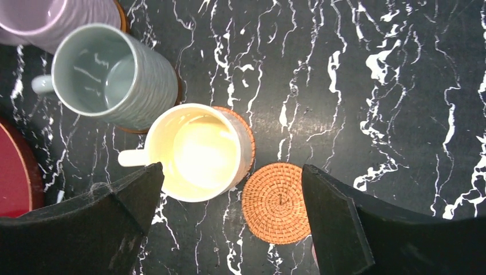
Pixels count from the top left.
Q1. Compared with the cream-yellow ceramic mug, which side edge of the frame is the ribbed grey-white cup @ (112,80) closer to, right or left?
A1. Left

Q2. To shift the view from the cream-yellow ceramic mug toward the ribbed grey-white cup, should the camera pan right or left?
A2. Left

